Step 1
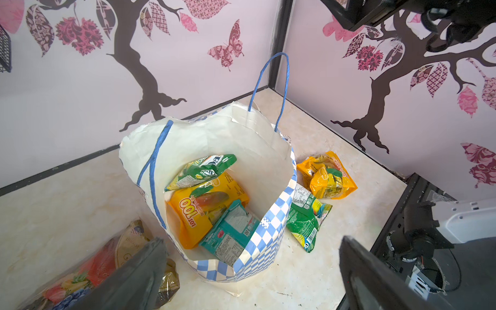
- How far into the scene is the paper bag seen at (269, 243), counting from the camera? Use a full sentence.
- Relative to the camera, the paper bag seen at (269, 243) sits at a depth of 23.6 centimeters.
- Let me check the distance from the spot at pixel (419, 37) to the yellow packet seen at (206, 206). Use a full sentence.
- The distance of the spot at pixel (419, 37) from the yellow packet seen at (206, 206) is about 75.2 centimeters.
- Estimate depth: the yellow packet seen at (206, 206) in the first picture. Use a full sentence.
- The yellow packet seen at (206, 206) in the first picture appears at a camera distance of 46.2 centimeters.
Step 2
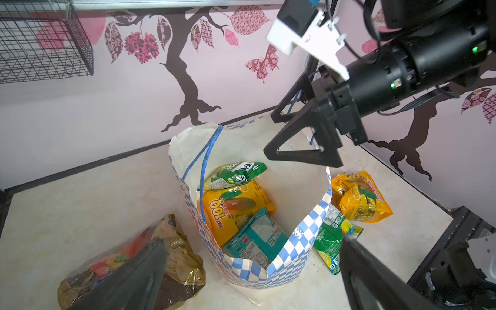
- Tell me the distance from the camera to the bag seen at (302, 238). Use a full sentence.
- The image puts the bag seen at (302, 238) at a depth of 24.1 centimeters.
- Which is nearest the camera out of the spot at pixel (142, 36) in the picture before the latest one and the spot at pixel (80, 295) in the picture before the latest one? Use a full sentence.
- Between the spot at pixel (80, 295) in the picture before the latest one and the spot at pixel (142, 36) in the picture before the latest one, the nearer to the camera turns out to be the spot at pixel (80, 295) in the picture before the latest one.
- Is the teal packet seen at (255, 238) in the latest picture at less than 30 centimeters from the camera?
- no
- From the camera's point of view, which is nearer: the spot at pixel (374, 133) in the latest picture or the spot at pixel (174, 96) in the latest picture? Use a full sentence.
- In the comparison between the spot at pixel (374, 133) in the latest picture and the spot at pixel (174, 96) in the latest picture, the closer to the camera is the spot at pixel (174, 96) in the latest picture.
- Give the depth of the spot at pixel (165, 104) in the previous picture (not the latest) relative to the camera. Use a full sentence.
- The spot at pixel (165, 104) in the previous picture (not the latest) lies at roughly 68.8 centimeters from the camera.
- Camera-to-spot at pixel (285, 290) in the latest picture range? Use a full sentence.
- Along the camera's viewing axis, the spot at pixel (285, 290) in the latest picture is 42.2 centimeters out.
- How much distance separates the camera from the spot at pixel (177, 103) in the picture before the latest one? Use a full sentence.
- Judging by eye, the spot at pixel (177, 103) in the picture before the latest one is 72.0 centimeters from the camera.
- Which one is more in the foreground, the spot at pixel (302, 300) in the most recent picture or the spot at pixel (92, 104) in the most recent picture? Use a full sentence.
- From the camera's viewpoint, the closer of the spot at pixel (302, 300) in the most recent picture and the spot at pixel (92, 104) in the most recent picture is the spot at pixel (302, 300) in the most recent picture.
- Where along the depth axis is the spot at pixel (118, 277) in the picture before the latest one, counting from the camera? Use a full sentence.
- Measured from the camera, the spot at pixel (118, 277) in the picture before the latest one is 7.0 centimeters away.
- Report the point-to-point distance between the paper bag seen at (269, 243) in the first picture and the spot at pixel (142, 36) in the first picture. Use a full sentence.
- The Euclidean distance from the paper bag seen at (269, 243) in the first picture to the spot at pixel (142, 36) in the first picture measures 61.2 centimeters.
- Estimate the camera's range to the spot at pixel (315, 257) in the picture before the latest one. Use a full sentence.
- From the lens, the spot at pixel (315, 257) in the picture before the latest one is about 46.8 centimeters away.
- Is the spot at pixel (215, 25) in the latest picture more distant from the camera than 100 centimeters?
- no
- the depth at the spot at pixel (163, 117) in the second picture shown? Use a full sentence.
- The image puts the spot at pixel (163, 117) in the second picture shown at a depth of 66.7 centimeters.
